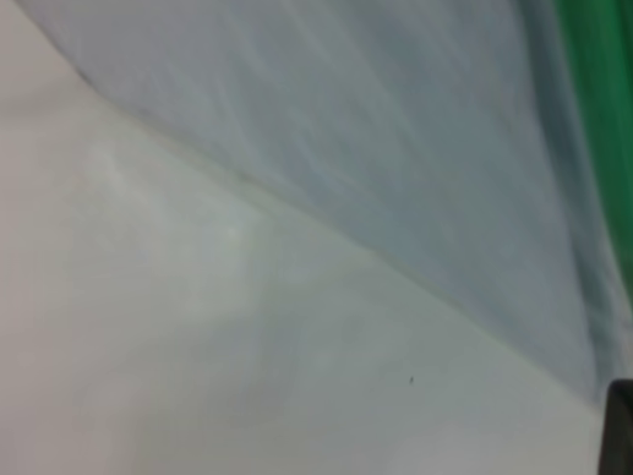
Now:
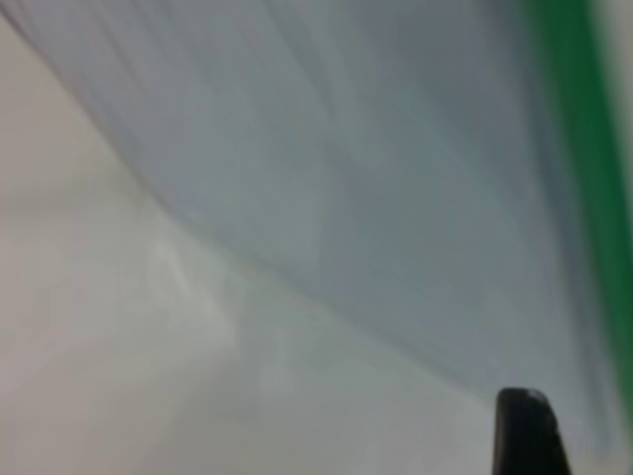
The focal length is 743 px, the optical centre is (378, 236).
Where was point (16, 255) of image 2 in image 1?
out of view
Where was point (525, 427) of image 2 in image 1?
on the gripper
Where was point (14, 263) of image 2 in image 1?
out of view
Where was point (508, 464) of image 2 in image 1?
on the gripper
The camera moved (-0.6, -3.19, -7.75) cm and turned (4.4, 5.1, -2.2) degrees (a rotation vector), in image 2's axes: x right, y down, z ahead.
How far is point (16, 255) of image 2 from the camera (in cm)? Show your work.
In image 1: out of view, so can't triangulate
Depth ≈ 29.9 cm
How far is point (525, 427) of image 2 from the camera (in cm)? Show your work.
In image 1: it moves with the camera, so can't triangulate
Depth ≈ 10.8 cm
